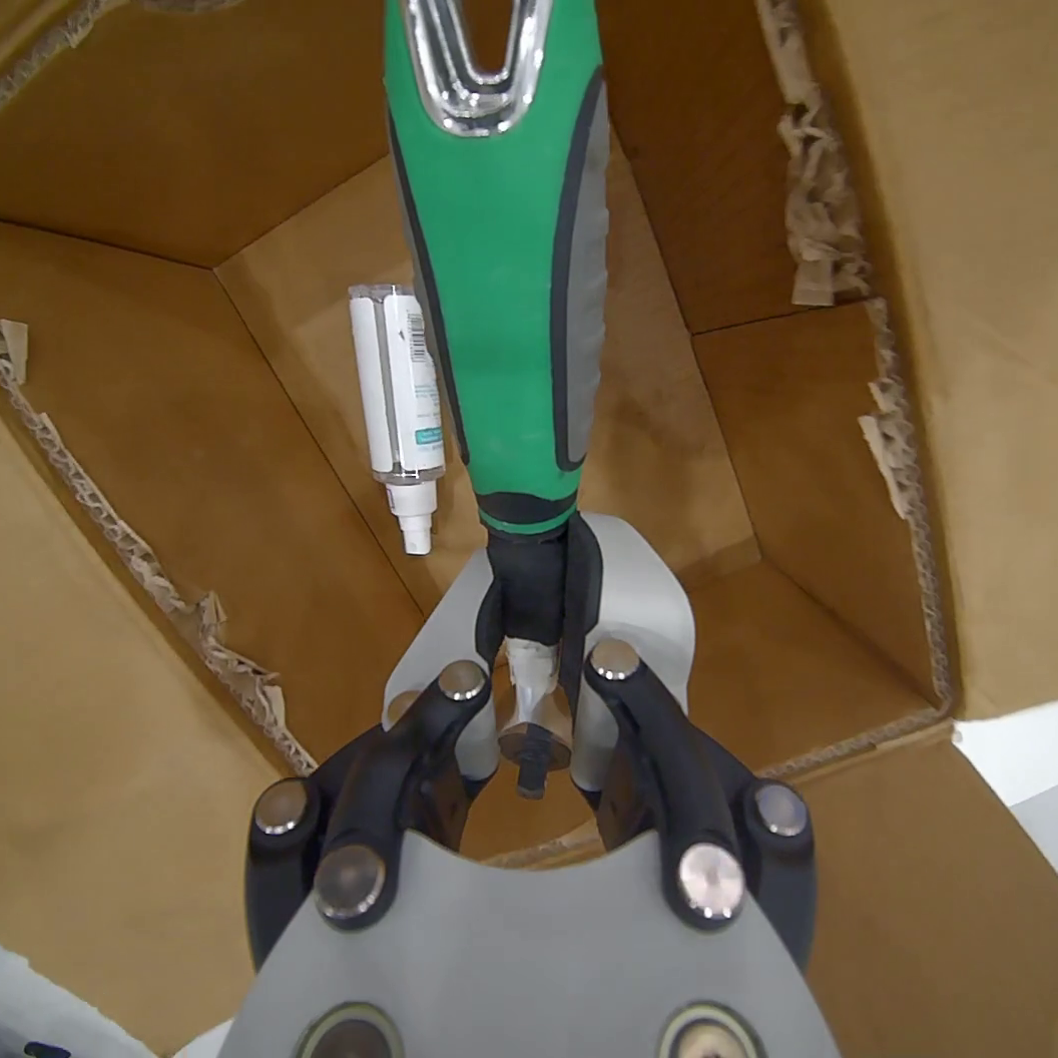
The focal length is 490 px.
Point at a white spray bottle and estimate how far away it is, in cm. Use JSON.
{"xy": [399, 392], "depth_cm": 24.3}
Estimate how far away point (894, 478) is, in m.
0.143
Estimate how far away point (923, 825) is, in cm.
15.2
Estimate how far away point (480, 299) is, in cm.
7.1
